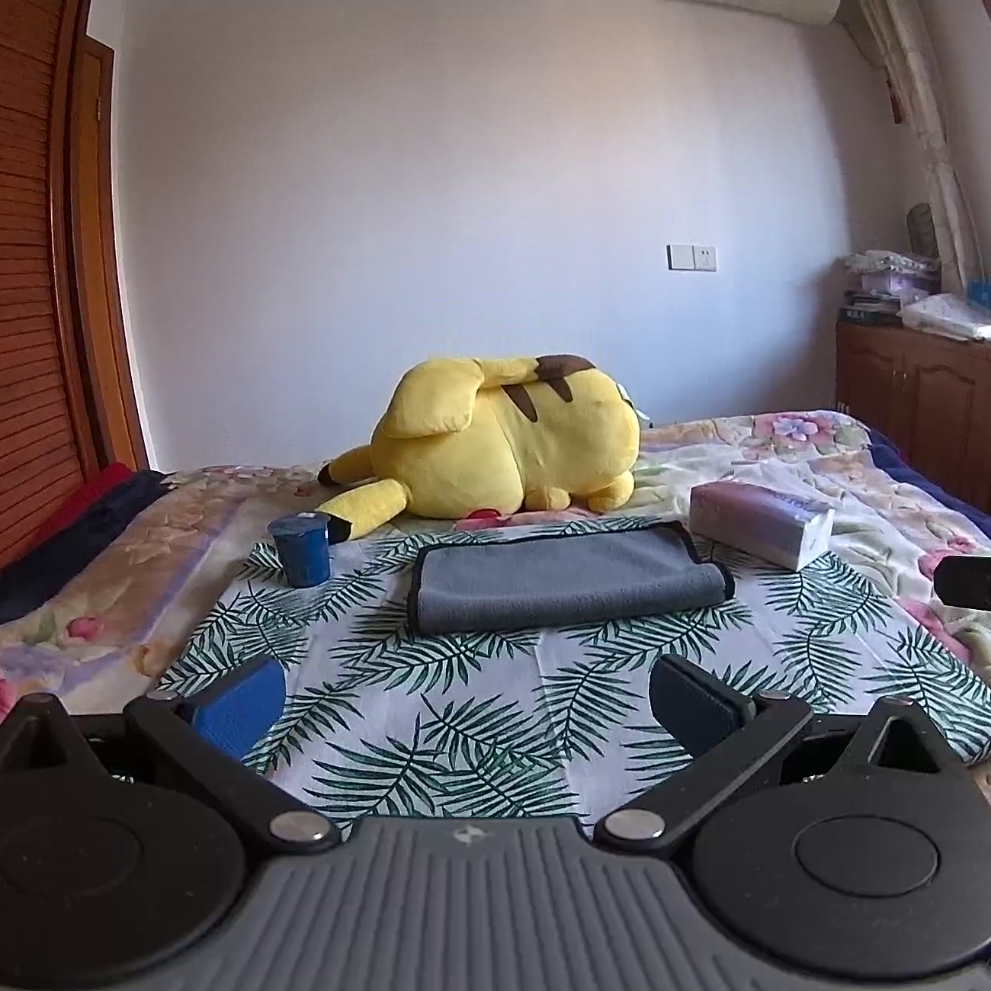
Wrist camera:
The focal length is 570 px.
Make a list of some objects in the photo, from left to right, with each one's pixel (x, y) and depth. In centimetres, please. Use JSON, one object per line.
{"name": "blue cup", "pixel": [301, 539], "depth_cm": 53.2}
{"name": "yellow plush toy", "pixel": [455, 438], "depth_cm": 70.4}
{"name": "gray towel", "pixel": [556, 580], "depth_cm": 50.6}
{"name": "white light switch", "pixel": [681, 257], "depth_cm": 150.5}
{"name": "white light switch", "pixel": [704, 258], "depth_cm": 150.0}
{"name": "purple tissue pack", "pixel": [790, 532], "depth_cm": 48.9}

